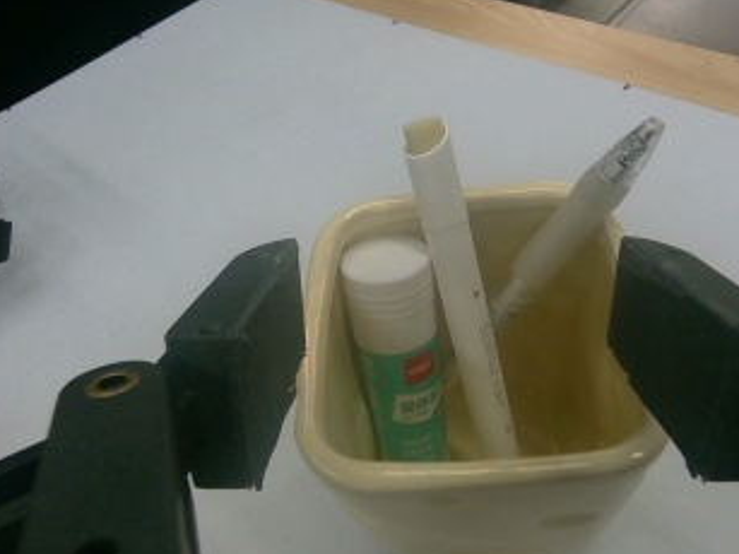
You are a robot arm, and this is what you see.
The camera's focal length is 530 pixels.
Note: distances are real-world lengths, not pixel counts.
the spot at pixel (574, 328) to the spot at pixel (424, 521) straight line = 77 mm
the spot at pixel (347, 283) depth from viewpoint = 144 mm
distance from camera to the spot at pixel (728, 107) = 334 mm
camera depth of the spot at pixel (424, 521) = 117 mm
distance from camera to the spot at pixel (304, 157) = 345 mm
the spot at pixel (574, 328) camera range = 159 mm
